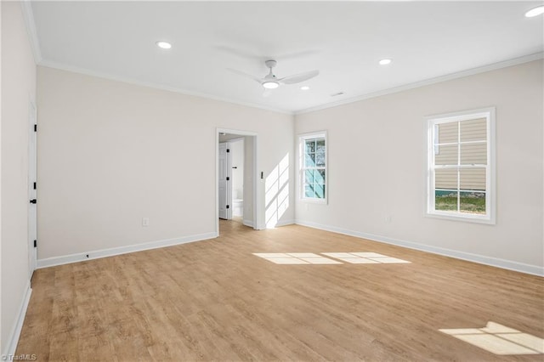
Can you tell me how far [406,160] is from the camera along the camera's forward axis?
4.86 meters

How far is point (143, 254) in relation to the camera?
4359 mm

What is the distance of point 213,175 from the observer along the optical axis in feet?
17.9

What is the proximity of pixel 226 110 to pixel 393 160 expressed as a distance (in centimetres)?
337

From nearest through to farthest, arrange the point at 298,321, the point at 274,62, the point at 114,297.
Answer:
the point at 298,321 → the point at 114,297 → the point at 274,62

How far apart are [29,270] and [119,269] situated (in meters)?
0.91

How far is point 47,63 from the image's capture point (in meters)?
3.74

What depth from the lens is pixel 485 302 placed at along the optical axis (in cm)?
278

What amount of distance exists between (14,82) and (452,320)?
4.18 m

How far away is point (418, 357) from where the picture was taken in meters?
1.93

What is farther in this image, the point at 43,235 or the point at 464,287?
the point at 43,235

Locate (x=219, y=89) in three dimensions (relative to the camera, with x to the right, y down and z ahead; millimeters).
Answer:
(-949, -1658, 5035)

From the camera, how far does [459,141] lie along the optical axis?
427 cm

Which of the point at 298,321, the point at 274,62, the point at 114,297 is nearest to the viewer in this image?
the point at 298,321

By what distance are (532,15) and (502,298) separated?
9.30ft

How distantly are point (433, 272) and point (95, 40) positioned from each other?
501cm

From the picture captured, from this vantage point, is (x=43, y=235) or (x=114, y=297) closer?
(x=114, y=297)

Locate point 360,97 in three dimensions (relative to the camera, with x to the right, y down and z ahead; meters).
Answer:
(1.76, -1.66, 5.48)

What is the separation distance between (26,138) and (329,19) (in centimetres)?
336

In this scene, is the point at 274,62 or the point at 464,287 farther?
the point at 274,62

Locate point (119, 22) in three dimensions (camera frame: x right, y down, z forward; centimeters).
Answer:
(-154, -160, 280)

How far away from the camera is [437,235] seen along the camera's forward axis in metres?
4.46

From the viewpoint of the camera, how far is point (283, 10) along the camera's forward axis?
261 centimetres
